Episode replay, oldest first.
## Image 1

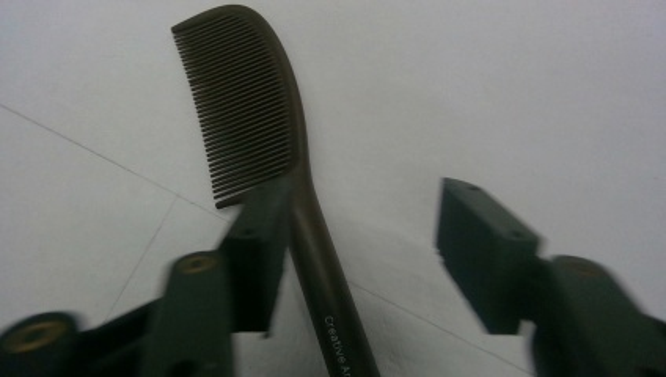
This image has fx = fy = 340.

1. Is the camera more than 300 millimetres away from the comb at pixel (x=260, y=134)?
No
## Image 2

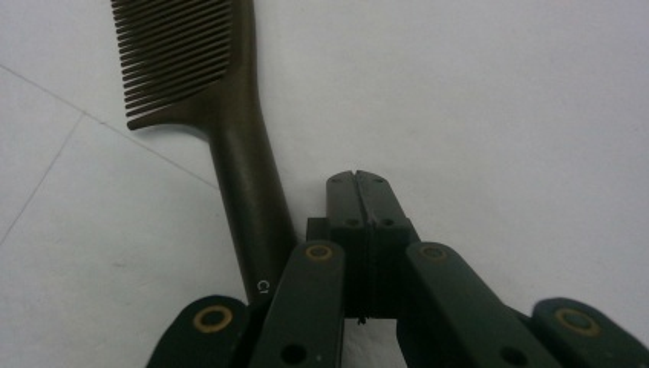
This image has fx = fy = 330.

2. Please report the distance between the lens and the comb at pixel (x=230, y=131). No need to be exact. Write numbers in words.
One hundred three millimetres
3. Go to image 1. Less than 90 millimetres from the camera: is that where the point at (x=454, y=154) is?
No
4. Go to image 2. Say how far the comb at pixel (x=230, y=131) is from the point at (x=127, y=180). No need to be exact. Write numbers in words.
Forty-five millimetres
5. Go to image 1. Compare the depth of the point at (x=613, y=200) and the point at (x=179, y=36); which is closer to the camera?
The point at (x=613, y=200)
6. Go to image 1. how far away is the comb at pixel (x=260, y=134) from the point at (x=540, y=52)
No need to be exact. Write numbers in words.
One hundred forty-six millimetres
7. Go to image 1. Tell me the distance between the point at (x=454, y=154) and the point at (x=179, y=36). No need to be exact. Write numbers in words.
One hundred fifty-five millimetres
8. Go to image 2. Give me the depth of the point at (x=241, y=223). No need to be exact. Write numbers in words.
Ninety-nine millimetres
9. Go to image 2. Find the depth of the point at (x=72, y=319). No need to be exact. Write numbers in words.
One hundred thirteen millimetres
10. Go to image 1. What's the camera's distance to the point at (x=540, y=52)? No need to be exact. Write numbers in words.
One hundred seventy millimetres
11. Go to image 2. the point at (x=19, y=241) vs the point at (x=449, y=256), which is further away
The point at (x=19, y=241)
